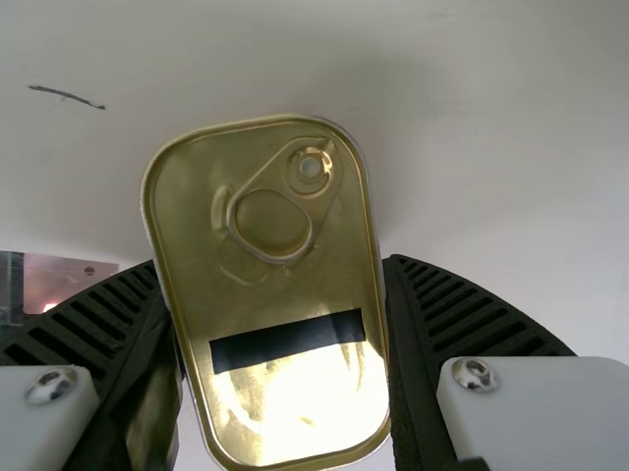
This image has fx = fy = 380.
Operator: Tell me the x, y and z of the dark strip as seen from the camera, in millimetres, with x right, y down, z forward.
Robot: (-8, 29, 101)
